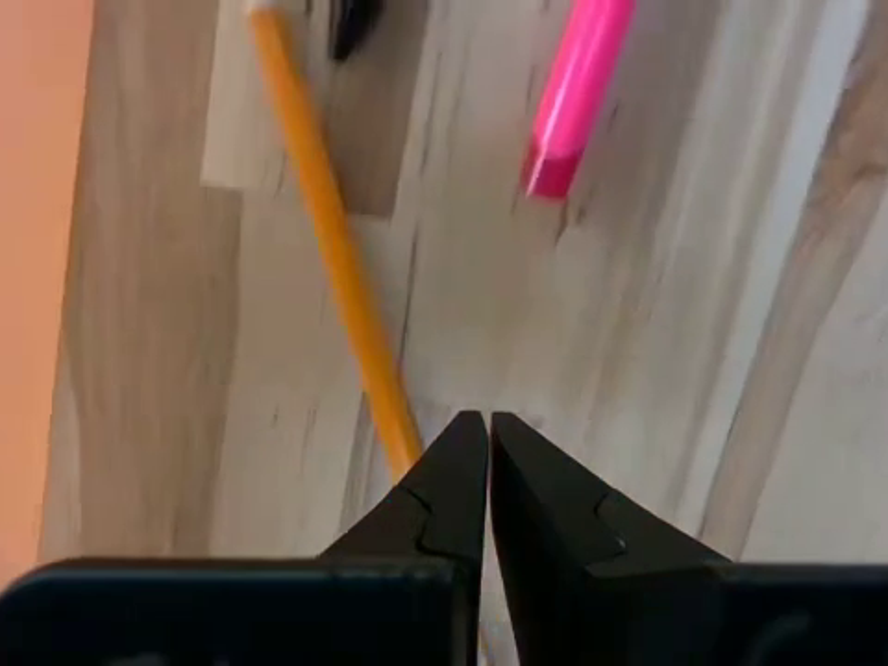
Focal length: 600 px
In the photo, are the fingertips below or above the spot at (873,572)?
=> The fingertips appear above the spot at (873,572) in the photo.
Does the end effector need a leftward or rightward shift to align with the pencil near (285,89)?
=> The pencil near (285,89)? left.
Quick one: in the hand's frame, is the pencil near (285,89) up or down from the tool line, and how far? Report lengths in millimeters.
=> The TCP, moving up or down in the gripper's frame to center on the pencil near (285,89), needs to go 62 mm up.
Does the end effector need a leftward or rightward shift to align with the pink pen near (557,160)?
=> The pink pen near (557,160)? right.
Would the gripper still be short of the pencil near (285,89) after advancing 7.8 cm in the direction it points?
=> Nope
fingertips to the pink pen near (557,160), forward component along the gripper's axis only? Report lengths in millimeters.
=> About 34 mm along the axis.
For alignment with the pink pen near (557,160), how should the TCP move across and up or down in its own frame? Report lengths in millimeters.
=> Move the gripper 14 mm right and 48 mm up.
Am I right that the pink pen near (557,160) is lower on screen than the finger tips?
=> Nope.
